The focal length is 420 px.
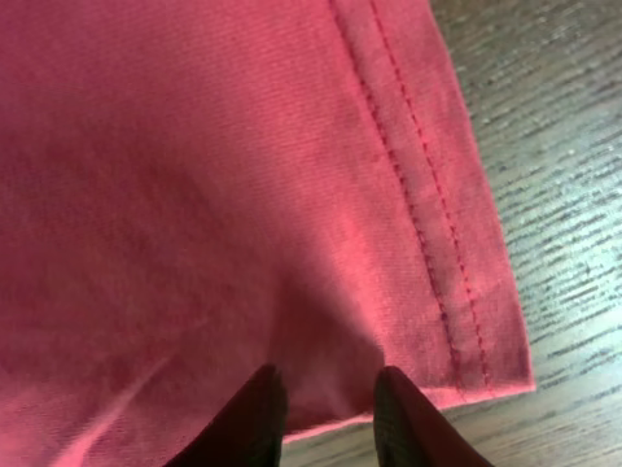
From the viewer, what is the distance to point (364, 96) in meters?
0.076

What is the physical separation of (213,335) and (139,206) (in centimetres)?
3.3

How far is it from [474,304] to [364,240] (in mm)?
28

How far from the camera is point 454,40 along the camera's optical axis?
7.3cm

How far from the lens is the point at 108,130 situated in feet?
0.266

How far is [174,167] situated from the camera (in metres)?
0.083

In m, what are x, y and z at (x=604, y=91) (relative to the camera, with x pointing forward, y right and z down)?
(0.075, 0.055, -0.026)

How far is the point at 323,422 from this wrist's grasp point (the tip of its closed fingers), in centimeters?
1.2

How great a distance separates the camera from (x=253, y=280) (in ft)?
0.300

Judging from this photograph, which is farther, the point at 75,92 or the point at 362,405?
the point at 362,405

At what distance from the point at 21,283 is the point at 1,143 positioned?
31 millimetres

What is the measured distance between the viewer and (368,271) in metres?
0.089

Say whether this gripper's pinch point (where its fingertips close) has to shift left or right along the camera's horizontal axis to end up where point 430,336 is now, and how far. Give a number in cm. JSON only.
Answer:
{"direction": "right", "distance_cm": 2.3}

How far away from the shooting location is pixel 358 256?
87 millimetres

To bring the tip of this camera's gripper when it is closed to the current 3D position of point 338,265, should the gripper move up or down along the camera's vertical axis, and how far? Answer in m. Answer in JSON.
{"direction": "up", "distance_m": 0.028}

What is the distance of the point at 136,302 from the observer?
9.4cm

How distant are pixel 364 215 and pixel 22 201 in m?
0.070

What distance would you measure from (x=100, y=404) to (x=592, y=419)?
0.408 ft

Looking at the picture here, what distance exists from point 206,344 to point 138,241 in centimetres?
2.8

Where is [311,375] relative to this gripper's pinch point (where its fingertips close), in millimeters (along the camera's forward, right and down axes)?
(3, -3, -2)

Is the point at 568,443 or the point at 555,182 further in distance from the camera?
the point at 568,443

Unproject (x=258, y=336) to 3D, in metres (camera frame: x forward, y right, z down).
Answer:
(0.096, -0.012, 0.023)

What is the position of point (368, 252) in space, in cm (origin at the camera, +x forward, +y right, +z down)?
(8.7, 1.2, 0.4)

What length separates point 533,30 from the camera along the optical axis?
0.072m

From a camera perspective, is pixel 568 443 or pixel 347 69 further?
pixel 568 443
